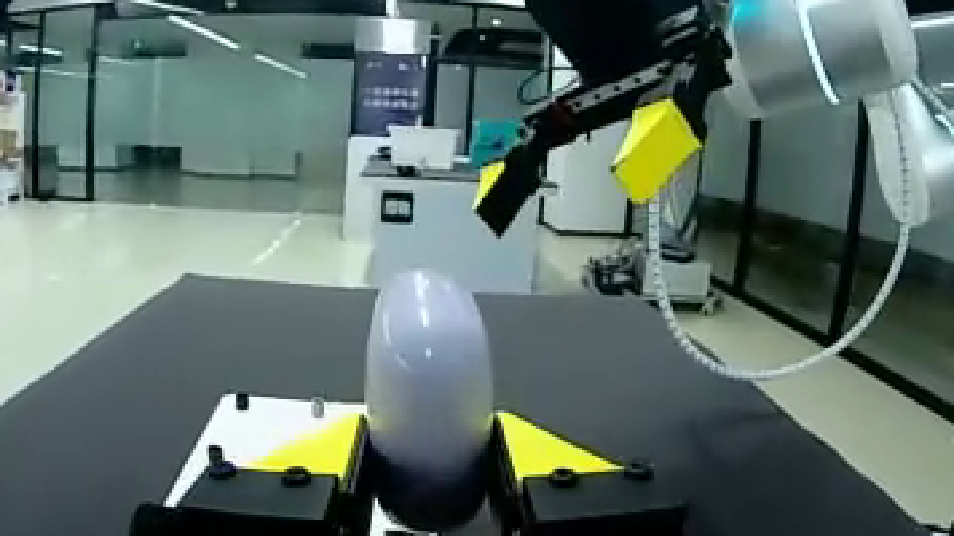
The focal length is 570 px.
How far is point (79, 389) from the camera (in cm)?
39.8
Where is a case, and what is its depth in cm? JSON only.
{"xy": [432, 373], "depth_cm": 9.6}
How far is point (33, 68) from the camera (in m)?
4.602
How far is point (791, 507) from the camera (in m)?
0.291
